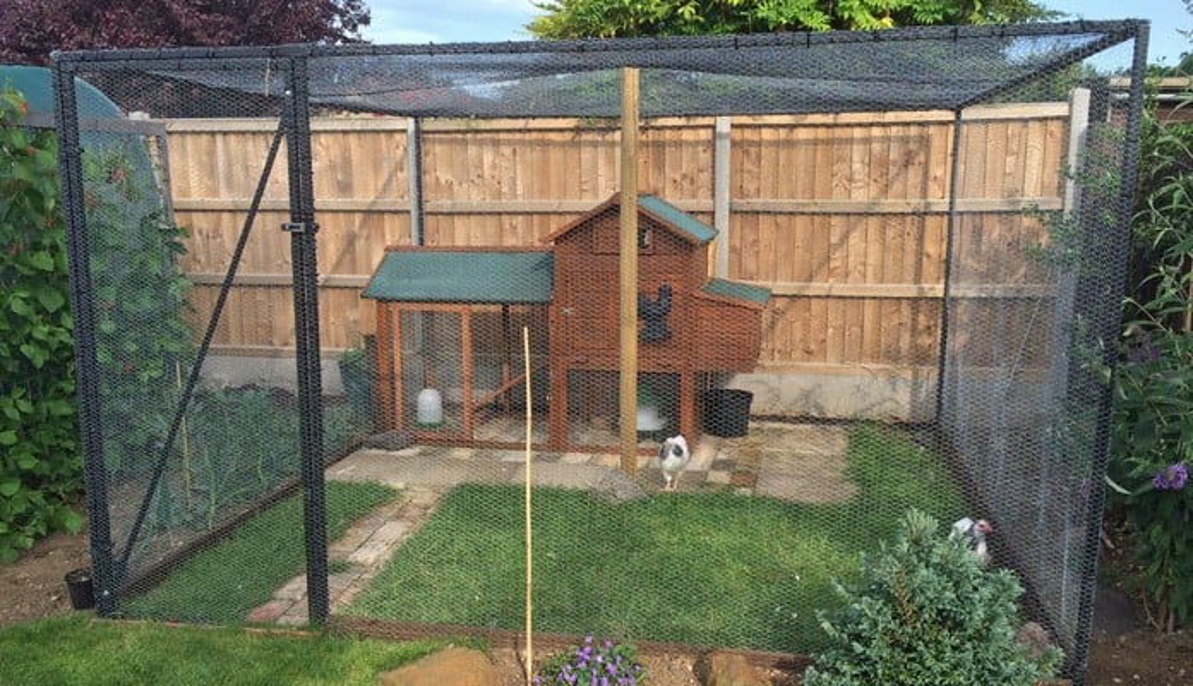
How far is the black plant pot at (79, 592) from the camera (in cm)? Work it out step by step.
Edges: (75, 569), (86, 610)
Real span ≈ 17.3 cm
Span in the image = √((86 - 75)² + (610 - 569)²) = 42 px
Focal length ≈ 920 px
Distance from the camera = focal length · real span / span in the image = 920 · 17.3 / 42 = 379.0 cm
